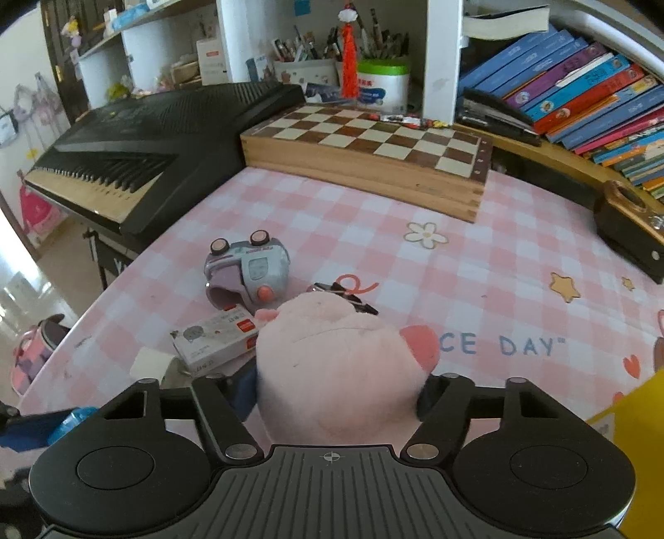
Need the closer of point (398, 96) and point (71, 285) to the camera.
point (398, 96)

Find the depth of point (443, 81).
About 12.0 inches.

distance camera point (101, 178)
14.9 inches or so.

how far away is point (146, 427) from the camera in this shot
Around 2.2 inches.

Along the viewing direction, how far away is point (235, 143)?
That's 13.9 inches.

